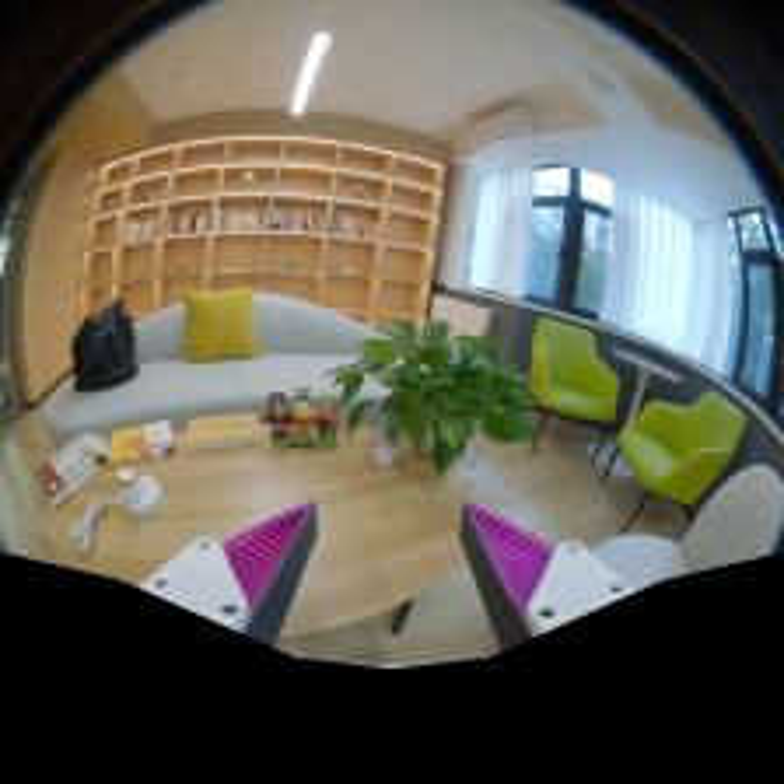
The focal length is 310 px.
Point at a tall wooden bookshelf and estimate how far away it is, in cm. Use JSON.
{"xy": [348, 229], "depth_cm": 276.4}
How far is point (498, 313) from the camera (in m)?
2.49
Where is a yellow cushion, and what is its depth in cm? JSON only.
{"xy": [222, 323], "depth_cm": 132.7}
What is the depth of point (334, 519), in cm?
52.6
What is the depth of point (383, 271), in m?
3.14
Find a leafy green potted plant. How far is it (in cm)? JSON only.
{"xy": [446, 386], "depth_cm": 59.2}
